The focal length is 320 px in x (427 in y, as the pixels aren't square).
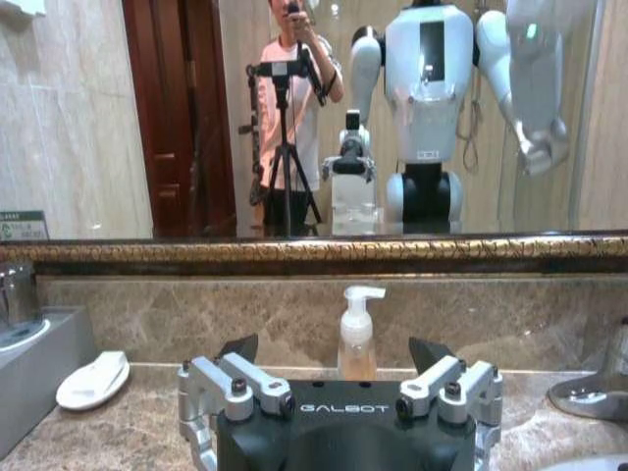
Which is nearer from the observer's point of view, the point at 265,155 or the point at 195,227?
the point at 265,155

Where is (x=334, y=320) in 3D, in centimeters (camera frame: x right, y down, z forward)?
(2.7, 9.3, 49.9)

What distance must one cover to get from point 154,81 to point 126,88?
790 mm

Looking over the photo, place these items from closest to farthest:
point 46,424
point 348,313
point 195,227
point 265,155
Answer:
point 348,313 < point 46,424 < point 265,155 < point 195,227

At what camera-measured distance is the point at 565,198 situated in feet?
6.627

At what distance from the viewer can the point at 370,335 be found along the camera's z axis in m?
0.395

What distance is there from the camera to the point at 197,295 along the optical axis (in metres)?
0.516

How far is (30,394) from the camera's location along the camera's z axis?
1.448 ft

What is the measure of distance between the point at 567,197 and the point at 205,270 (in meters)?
2.341

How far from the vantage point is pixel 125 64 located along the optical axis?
3.313ft

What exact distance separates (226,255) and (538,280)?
18.16 inches

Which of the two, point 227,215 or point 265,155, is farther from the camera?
point 227,215

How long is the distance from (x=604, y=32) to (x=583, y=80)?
199mm

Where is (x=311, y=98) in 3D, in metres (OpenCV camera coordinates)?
(-0.026, -0.507, 1.508)

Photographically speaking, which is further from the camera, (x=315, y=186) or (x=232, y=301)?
(x=315, y=186)

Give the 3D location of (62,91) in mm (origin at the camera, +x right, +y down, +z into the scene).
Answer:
(-636, -280, 790)

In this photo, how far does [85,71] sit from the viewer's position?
86.1 centimetres

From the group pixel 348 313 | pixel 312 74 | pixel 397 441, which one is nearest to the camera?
pixel 397 441

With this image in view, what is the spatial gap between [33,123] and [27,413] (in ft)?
1.744

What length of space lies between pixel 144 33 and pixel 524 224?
265.5cm

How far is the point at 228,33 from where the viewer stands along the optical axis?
173.1 cm

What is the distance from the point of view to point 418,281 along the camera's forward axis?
0.473 metres

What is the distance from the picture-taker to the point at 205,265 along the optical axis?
506mm
